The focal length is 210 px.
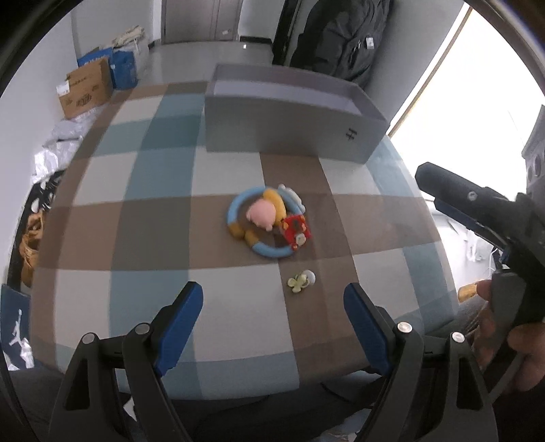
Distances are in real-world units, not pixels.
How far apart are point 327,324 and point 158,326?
110 mm

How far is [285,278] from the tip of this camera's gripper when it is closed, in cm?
1.8

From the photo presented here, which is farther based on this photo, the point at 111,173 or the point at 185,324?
the point at 111,173

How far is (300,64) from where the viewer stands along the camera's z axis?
43.4 cm

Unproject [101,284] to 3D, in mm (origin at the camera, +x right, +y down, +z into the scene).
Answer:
(-125, 39, 113)

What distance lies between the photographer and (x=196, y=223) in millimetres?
151

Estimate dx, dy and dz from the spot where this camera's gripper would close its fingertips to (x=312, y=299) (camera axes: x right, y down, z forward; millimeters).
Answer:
(29, 13, 11)

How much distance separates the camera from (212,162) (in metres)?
0.182

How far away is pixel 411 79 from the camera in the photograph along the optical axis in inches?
10.72

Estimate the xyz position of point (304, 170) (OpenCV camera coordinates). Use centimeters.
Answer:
(3.1, -6.0, 19.8)

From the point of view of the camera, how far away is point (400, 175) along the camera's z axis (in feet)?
0.759

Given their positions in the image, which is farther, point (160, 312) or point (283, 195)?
point (283, 195)

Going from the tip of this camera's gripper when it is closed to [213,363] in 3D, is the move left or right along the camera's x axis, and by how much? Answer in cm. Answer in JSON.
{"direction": "left", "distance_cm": 3.6}

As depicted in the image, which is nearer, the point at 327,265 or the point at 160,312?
the point at 160,312

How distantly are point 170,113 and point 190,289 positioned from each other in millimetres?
224

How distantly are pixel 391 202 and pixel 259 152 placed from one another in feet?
0.500

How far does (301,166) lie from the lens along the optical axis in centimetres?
20.0

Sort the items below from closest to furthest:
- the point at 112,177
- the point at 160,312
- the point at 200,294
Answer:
1. the point at 160,312
2. the point at 200,294
3. the point at 112,177

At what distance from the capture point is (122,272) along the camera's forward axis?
12.1cm

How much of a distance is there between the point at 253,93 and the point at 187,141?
105 mm

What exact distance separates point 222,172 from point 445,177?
6.65 inches

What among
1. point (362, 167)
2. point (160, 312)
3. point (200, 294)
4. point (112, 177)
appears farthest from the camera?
point (362, 167)

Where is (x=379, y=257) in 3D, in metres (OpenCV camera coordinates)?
(0.095, 0.023, 0.168)

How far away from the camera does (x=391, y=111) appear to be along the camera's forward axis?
0.356 m

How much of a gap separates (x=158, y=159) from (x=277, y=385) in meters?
0.213

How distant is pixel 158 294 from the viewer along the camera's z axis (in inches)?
4.81

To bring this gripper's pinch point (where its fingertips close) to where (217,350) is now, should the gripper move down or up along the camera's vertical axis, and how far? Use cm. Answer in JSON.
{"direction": "down", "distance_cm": 4.0}
